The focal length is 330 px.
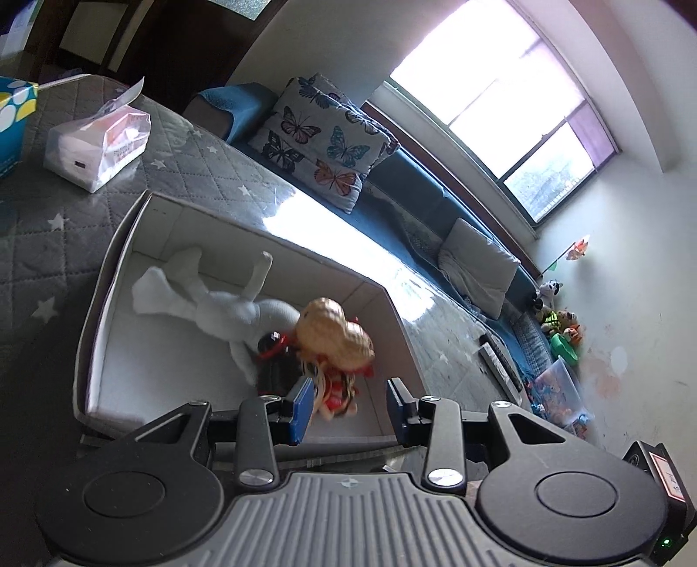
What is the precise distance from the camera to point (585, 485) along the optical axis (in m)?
0.047

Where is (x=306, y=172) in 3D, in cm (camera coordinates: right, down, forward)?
(-21.2, -63.0, 142.4)

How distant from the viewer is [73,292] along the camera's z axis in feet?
0.609

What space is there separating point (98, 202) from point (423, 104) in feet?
8.641

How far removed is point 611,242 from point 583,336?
2.793ft

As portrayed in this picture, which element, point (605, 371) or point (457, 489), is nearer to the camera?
point (457, 489)

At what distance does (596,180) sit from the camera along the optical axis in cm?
230.4

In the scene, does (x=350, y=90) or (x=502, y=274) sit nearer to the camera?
(x=350, y=90)

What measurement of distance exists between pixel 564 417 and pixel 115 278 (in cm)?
209.7

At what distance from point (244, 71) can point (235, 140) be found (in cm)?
78.7

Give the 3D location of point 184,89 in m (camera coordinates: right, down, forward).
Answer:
(-1.115, -1.442, 1.581)

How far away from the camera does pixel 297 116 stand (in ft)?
4.458

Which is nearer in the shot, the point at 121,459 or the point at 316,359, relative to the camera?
the point at 121,459

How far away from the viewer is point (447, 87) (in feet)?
6.957

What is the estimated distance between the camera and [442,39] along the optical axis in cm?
183.5

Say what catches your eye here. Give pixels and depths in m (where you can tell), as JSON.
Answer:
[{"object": "tissue pack", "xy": [98, 144], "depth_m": 0.213}, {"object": "tan peanut toy", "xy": [338, 334], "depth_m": 0.255}, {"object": "butterfly cushion", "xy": [323, 135], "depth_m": 1.408}, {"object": "white plush toy", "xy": [209, 301], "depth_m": 0.233}, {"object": "blue patterned carton", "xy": [13, 118]}, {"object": "white open box", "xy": [113, 244], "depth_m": 0.163}]

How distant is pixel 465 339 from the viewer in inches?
25.10

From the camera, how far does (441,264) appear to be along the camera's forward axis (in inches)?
77.47
